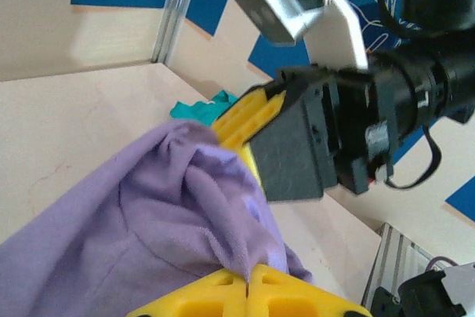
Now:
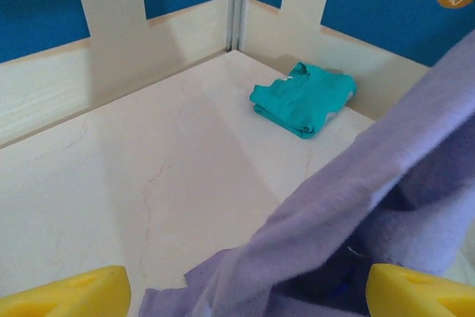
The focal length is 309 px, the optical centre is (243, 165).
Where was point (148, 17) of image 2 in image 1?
[73, 2]
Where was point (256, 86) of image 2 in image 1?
[178, 103]
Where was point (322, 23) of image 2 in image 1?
[249, 60]
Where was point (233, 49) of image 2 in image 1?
[159, 62]
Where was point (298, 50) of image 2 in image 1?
[223, 79]
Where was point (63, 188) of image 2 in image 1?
out of view
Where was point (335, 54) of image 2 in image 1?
hidden
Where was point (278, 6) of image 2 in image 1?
[212, 34]
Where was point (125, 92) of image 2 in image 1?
[25, 75]
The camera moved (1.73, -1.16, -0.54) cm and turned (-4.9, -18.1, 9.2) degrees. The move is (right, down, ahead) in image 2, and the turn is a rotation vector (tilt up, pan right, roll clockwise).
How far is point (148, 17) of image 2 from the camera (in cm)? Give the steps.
Match in image 1: (73, 2)
Lens distortion: small
Corrected for the turn = (73, 2) rotated by (4.9, 18.1, -9.2) degrees = (157, 9)
Shift in x = 157 - 148 = 9 px, too small to triangulate
Estimated depth ≈ 62.8 cm
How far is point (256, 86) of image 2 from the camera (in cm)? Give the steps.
Match in image 1: (178, 103)
Lens distortion: small
Corrected for the turn = (178, 103) rotated by (4.9, 18.1, -9.2) degrees = (265, 80)
Shift in x = 265 - 256 = 9 px, too small to triangulate
Estimated depth ≈ 62.0 cm
